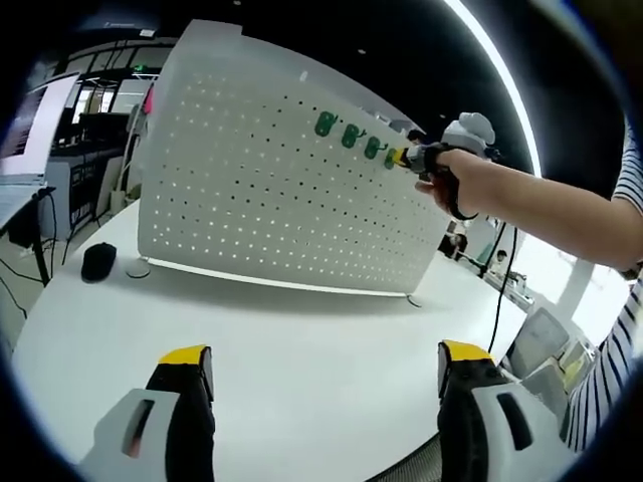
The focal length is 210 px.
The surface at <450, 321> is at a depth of 535 mm.
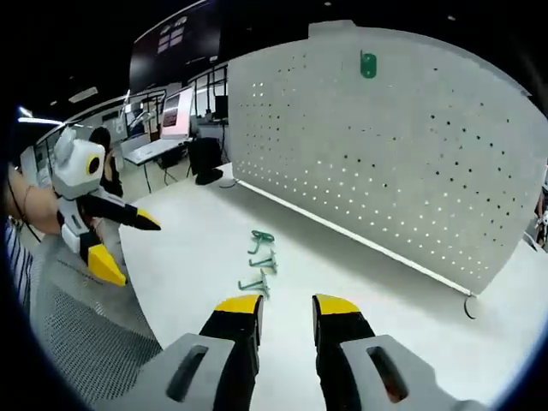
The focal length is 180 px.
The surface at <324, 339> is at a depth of 61 mm.
